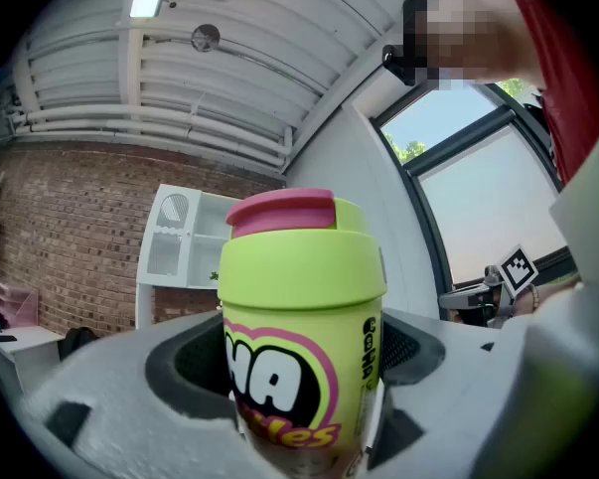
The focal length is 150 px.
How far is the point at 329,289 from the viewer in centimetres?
5.2

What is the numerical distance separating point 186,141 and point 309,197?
5.888ft

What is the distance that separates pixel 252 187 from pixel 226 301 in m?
1.721

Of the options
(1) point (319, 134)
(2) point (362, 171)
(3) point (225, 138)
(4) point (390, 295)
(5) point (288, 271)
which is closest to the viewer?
(5) point (288, 271)

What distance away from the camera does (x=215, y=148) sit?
1.273m

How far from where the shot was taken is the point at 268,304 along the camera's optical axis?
0.053 m

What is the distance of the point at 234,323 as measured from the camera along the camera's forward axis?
6.2 centimetres

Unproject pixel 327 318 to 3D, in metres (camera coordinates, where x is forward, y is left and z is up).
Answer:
(0.051, -0.010, -0.029)

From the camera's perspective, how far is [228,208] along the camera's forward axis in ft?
3.775

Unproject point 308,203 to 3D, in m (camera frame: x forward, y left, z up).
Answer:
(0.060, -0.004, 0.015)

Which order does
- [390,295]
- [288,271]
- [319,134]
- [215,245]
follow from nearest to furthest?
[288,271] → [390,295] → [215,245] → [319,134]

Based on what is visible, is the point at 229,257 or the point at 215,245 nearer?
the point at 229,257

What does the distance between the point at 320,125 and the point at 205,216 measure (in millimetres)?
1497

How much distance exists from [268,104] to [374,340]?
75.27 inches

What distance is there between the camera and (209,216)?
115.3cm

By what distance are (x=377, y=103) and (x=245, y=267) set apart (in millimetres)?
1739

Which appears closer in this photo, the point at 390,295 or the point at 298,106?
the point at 390,295

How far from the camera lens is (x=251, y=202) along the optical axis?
0.063m

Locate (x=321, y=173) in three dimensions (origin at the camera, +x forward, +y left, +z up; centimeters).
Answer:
(129.7, -19.9, 60.8)

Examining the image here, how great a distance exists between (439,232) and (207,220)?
66.36 inches

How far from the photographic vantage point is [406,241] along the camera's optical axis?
63.1 cm

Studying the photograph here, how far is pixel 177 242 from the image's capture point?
0.770 m

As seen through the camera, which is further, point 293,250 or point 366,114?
point 366,114
